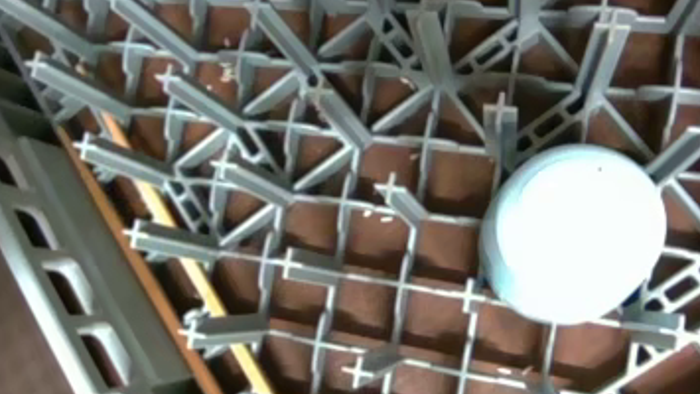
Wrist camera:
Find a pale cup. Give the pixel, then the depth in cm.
(574, 231), 22.5 cm
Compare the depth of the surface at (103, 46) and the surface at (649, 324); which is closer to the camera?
the surface at (649, 324)
